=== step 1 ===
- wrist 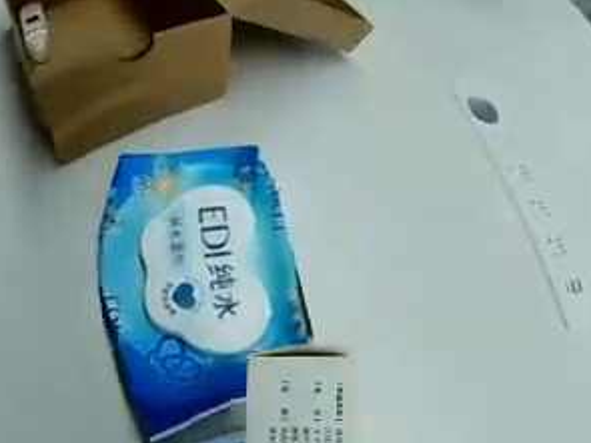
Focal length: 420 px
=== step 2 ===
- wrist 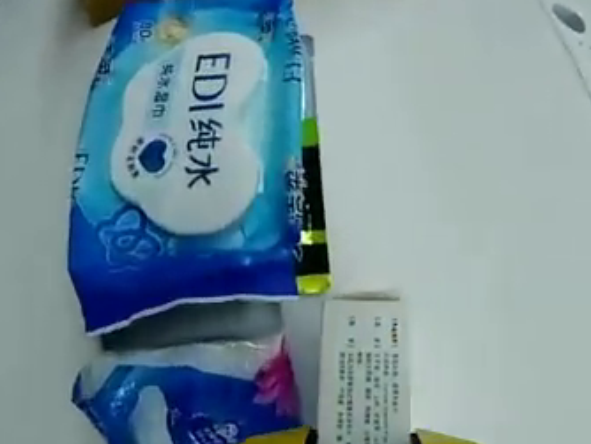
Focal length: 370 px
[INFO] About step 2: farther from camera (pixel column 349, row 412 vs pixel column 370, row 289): Pixel column 370, row 289
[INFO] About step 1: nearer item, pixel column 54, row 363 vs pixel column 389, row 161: Pixel column 54, row 363
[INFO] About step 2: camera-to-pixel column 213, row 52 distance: 179 millimeters
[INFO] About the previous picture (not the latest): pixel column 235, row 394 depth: 215 millimeters
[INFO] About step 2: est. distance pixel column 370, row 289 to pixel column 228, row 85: 122 millimeters
